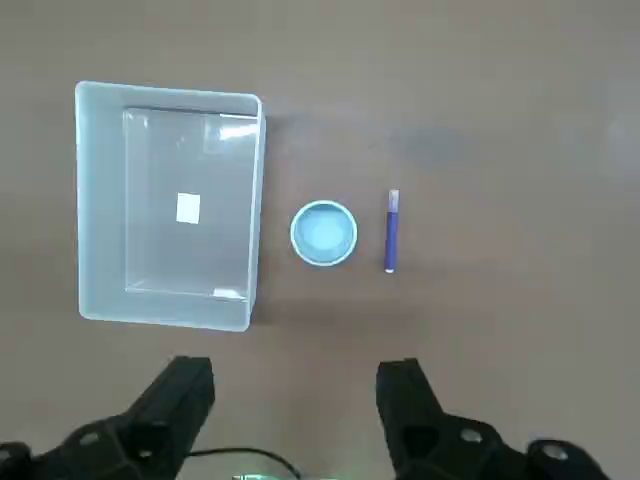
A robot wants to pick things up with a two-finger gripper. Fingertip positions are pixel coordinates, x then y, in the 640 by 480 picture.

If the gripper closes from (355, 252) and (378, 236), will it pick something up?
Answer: No

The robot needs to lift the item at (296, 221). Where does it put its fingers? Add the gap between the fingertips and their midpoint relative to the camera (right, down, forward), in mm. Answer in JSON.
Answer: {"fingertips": [[341, 232], [362, 232]], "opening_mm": 32, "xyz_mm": [45, -18, 608]}

